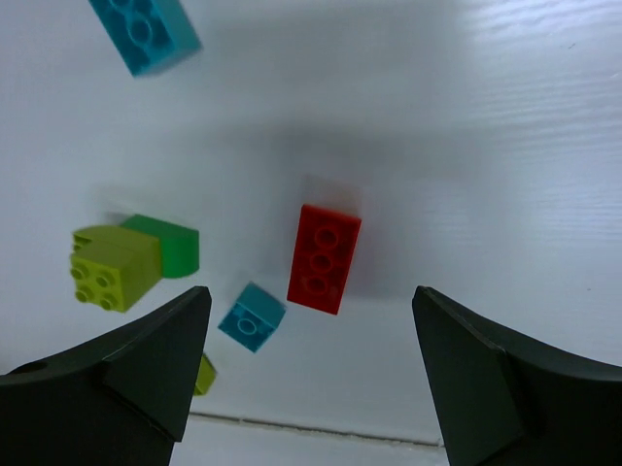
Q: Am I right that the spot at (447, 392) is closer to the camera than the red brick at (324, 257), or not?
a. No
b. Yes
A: b. Yes
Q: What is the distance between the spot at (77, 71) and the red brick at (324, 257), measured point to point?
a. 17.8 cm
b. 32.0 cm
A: a. 17.8 cm
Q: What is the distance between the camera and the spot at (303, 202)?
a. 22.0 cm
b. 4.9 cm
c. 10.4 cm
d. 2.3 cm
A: a. 22.0 cm
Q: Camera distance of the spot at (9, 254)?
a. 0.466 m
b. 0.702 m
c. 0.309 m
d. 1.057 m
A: c. 0.309 m
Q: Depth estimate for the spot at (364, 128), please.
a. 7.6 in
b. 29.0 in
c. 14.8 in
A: a. 7.6 in
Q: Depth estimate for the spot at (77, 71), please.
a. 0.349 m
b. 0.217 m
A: b. 0.217 m
